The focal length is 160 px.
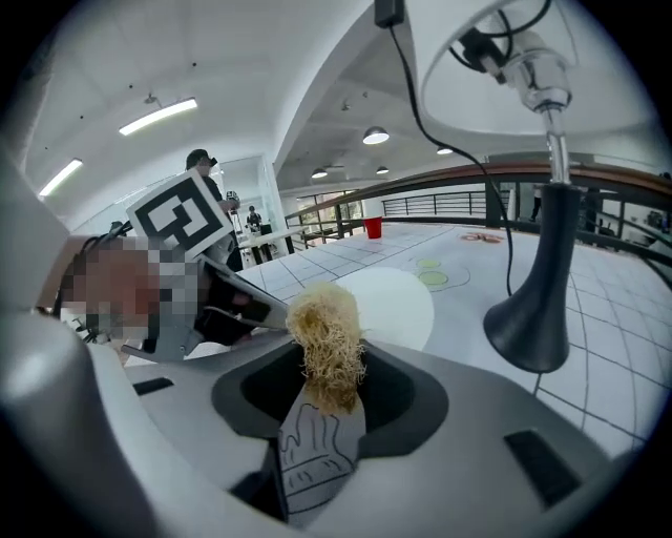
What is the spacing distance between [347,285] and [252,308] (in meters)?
0.164

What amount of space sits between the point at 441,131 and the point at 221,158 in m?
6.911

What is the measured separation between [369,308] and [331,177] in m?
6.863

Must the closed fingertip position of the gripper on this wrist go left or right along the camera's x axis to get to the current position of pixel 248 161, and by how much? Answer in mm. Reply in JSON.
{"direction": "left", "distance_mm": 1823}

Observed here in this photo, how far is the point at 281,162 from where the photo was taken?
2995mm

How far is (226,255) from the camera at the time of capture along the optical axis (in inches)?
6.03

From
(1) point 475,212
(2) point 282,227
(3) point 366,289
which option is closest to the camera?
(3) point 366,289

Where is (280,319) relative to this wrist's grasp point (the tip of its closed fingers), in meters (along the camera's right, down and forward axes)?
(-0.053, 0.007, 0.057)

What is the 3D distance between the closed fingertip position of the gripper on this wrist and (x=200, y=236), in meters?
0.121

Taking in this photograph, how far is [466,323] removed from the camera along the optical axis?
13.4cm

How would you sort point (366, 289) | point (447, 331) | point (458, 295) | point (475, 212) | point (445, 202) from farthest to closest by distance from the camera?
point (445, 202)
point (475, 212)
point (366, 289)
point (458, 295)
point (447, 331)

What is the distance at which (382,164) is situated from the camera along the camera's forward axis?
664.0 centimetres

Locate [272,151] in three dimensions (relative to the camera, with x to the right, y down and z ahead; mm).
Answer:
(-1338, -2407, 2820)

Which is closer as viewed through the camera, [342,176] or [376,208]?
[342,176]

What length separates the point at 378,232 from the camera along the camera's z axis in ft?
1.776

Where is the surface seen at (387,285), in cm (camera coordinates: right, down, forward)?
(8.3, 3.2, 24.3)

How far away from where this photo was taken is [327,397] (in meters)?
0.079

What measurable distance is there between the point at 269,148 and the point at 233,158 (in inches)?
30.21

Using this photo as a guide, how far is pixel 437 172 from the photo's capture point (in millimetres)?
620

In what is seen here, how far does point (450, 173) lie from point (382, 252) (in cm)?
58.0

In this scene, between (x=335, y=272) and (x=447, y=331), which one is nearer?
(x=447, y=331)

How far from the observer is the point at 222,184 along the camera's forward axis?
2.587 meters

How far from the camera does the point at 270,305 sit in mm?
153

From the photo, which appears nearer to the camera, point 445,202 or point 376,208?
point 445,202

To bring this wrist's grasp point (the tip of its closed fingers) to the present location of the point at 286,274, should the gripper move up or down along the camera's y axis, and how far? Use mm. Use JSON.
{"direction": "up", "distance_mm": 29}

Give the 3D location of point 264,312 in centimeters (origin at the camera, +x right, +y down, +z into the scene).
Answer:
(-7.2, 4.8, 14.9)

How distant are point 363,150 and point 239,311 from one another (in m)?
7.300
